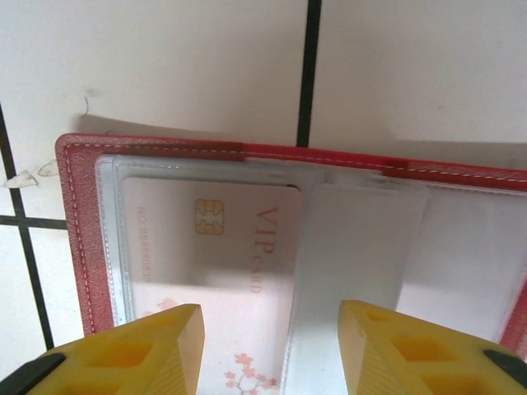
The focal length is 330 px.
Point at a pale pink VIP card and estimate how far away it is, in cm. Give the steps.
Position in the image: (222, 247)
Opposite edges: (116, 279), (293, 294)
Size in the image = √((293 - 116)² + (294 - 279)²) = 178 px
Physical size ≈ 6.2 cm
Distance = focal length × physical size / size in the image = 330 × 6.2 / 178 = 11.5 cm
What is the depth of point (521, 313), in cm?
11.2
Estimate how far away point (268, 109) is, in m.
0.099
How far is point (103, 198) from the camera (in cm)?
10.6
